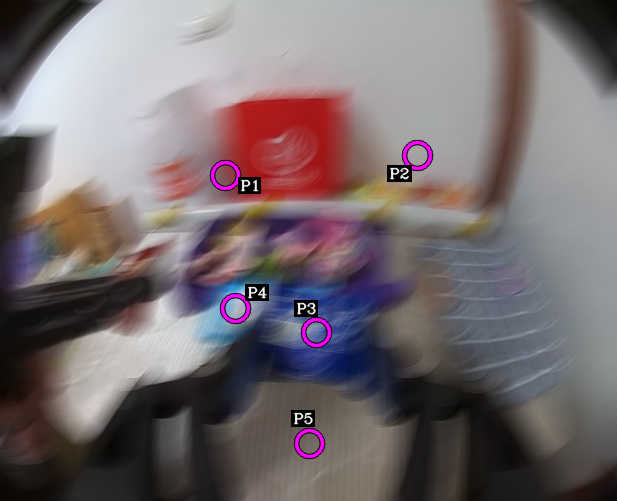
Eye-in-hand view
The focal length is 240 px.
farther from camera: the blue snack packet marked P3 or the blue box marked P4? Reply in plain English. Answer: The more distant is the blue box.
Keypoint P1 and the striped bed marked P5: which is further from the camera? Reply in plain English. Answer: Farther: keypoint P1
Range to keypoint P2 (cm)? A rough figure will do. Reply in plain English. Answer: Its depth is about 54 cm.
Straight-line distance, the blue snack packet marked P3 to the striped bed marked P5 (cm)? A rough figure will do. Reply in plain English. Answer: approx 20 cm
